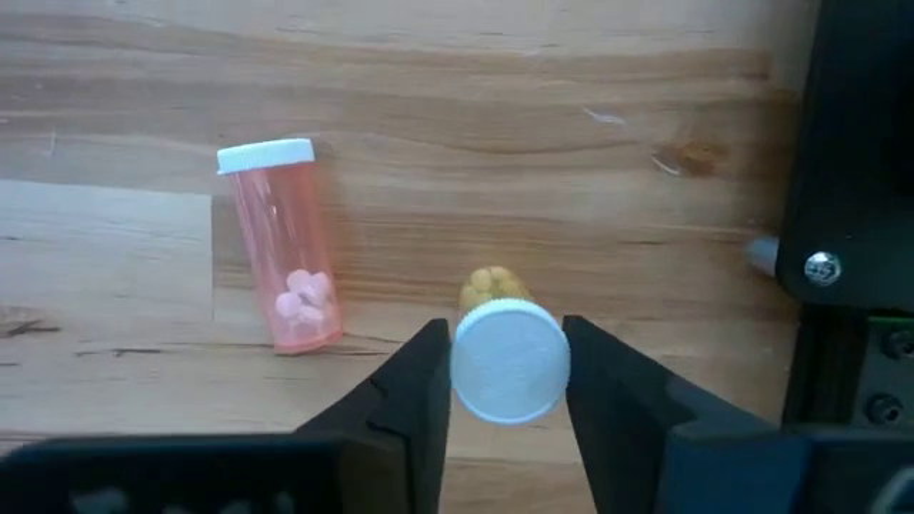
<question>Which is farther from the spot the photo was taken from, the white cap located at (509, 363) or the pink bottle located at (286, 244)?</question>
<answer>The pink bottle, it's more distant.</answer>
